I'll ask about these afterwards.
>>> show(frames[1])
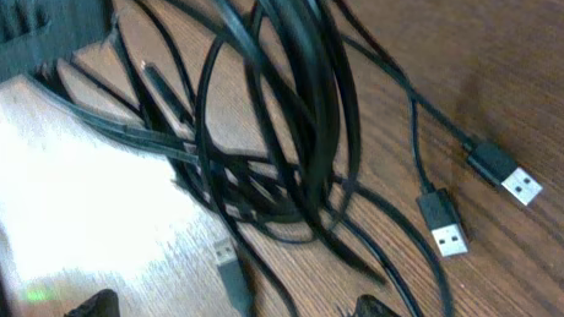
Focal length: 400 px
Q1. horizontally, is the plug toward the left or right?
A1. right

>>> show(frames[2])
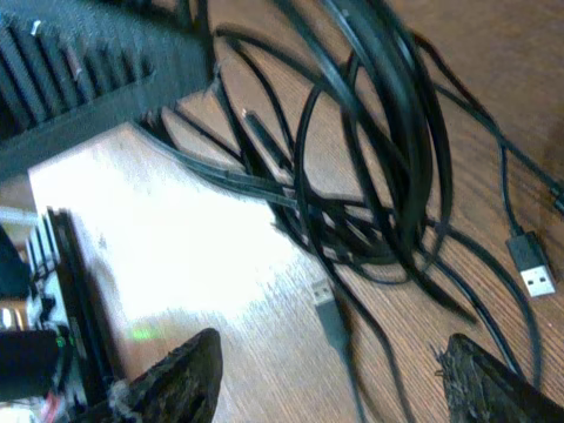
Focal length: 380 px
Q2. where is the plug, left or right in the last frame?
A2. right

